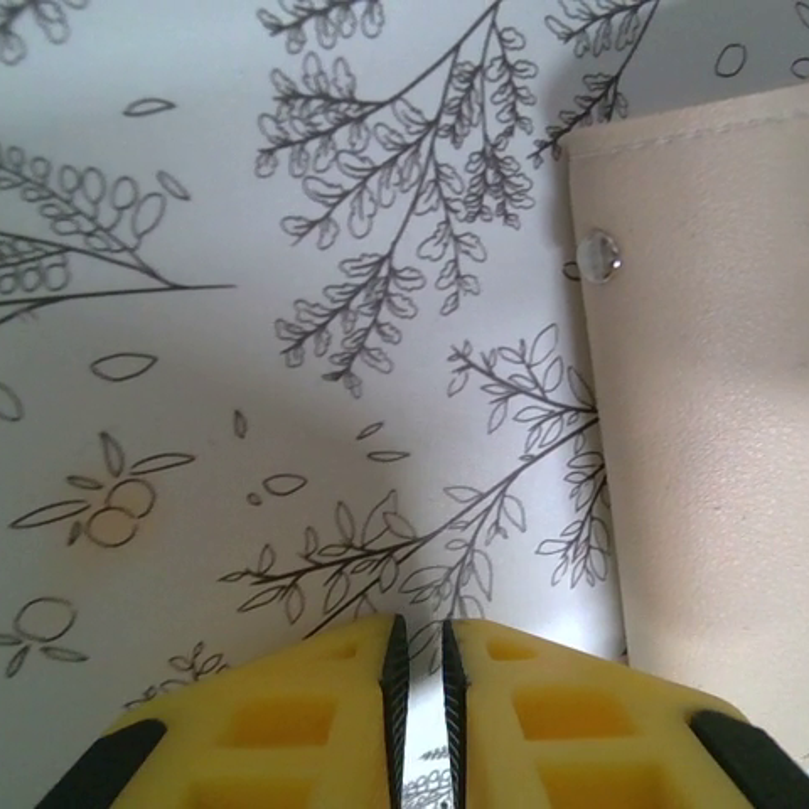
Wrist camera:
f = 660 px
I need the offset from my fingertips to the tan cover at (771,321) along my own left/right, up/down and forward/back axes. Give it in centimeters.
right: 4, up: 5 and forward: 1
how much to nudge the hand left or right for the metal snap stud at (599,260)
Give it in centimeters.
right: 2
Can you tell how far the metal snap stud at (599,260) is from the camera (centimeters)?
8
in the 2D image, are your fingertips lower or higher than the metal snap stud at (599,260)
lower
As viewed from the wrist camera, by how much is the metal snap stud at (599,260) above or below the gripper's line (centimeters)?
up: 5
